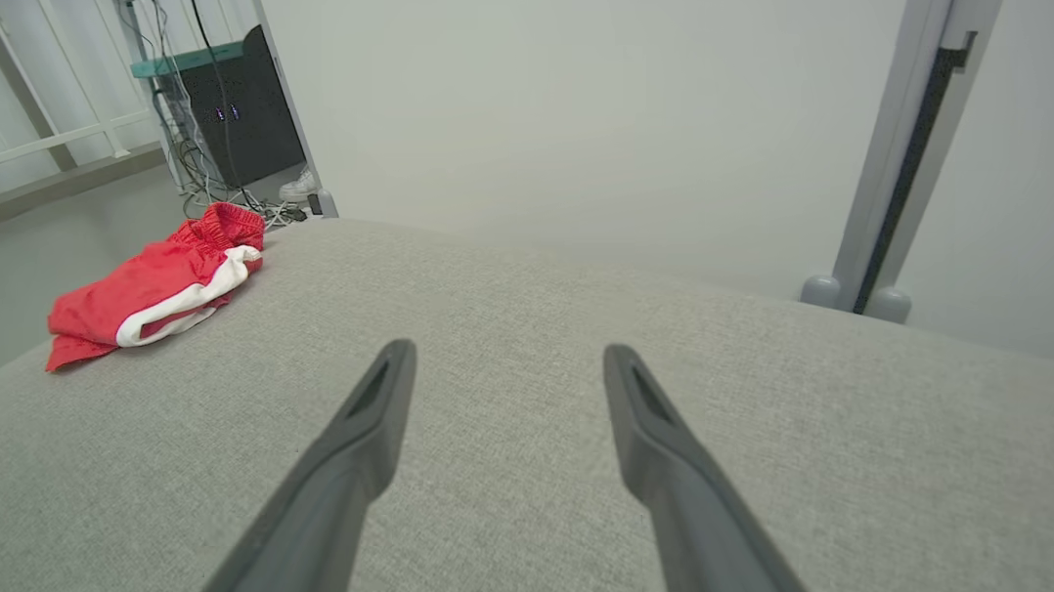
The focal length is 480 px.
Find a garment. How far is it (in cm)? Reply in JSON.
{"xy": [162, 292], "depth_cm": 38.1}
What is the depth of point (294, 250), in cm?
50.6
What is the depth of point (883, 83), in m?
0.441
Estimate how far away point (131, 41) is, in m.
1.614
